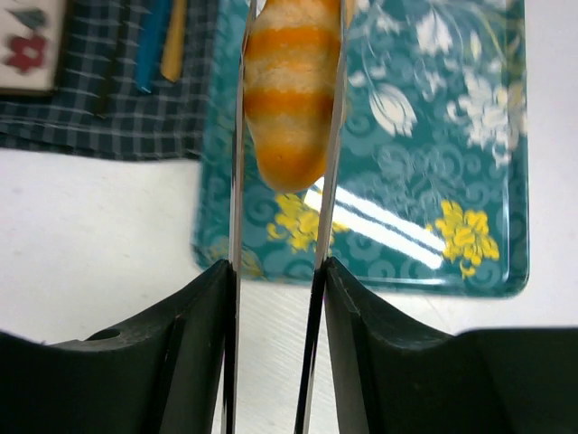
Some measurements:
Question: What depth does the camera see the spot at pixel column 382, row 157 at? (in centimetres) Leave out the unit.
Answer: 29.6

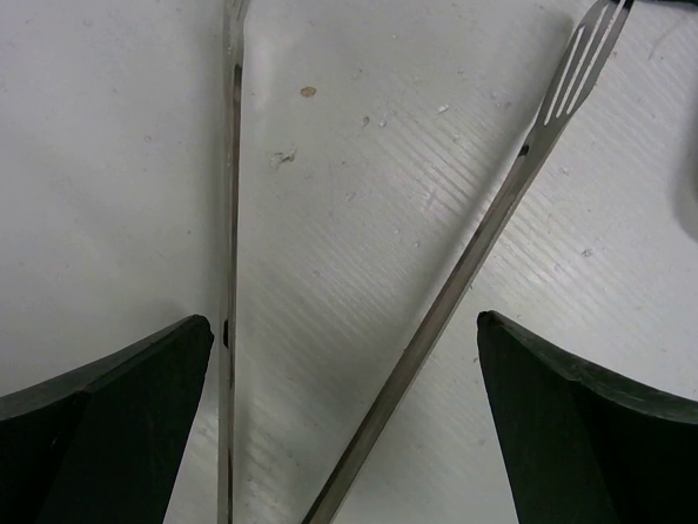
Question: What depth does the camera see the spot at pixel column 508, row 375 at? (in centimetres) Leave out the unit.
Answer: 11.8

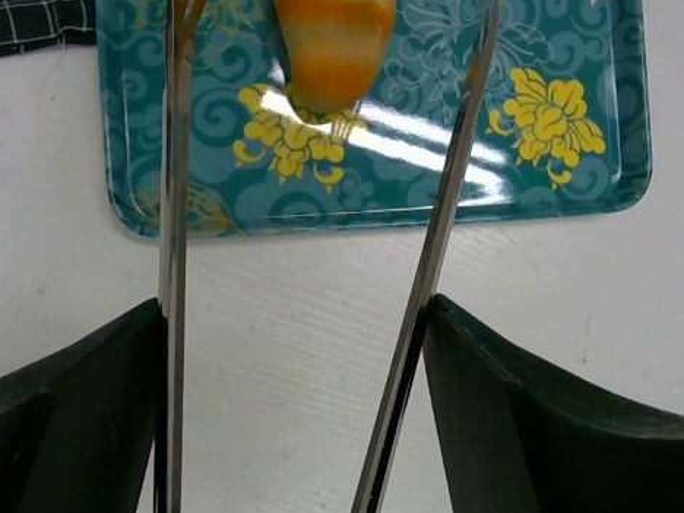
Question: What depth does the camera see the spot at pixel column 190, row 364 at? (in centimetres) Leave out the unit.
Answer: 26.7

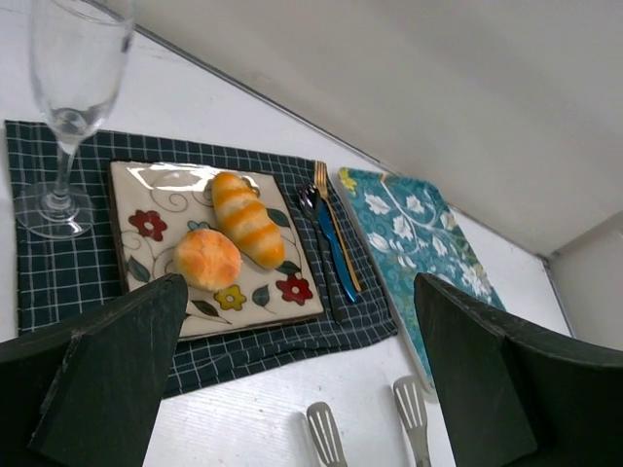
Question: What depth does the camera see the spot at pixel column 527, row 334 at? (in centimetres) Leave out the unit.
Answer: 8.5

